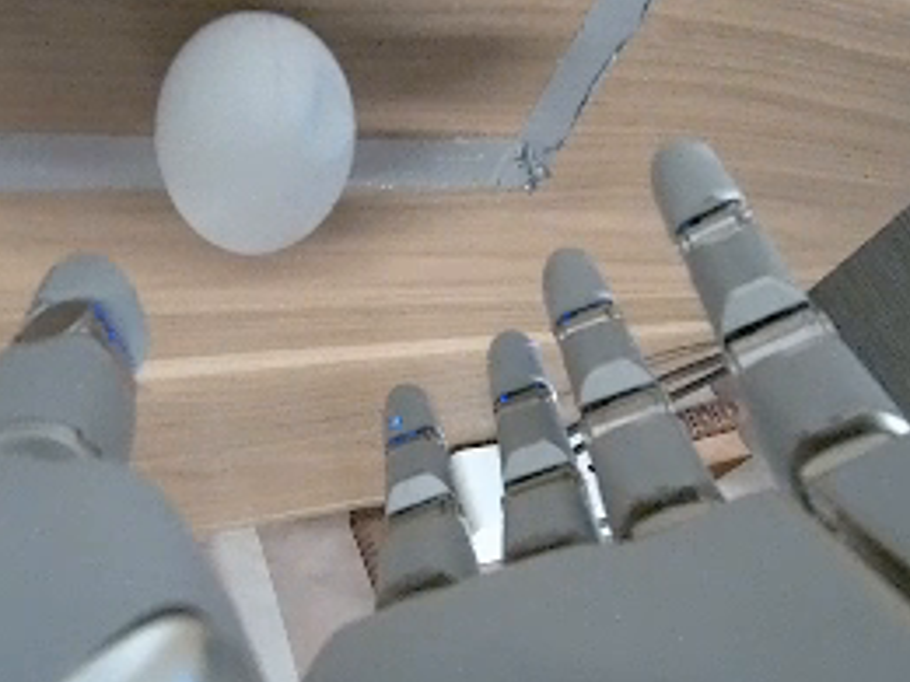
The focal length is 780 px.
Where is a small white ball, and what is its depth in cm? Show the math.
Pixel: (257, 131)
Endpoints: (155, 132), (355, 132)
Size in the image = 355 - 155 = 200 px
Actual size ≈ 4.2 cm
Depth = focal length * actual size / size in the image = 780 * 4.2 / 200 = 16.4 cm
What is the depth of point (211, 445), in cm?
35.3
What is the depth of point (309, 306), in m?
0.287
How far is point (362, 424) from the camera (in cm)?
38.4
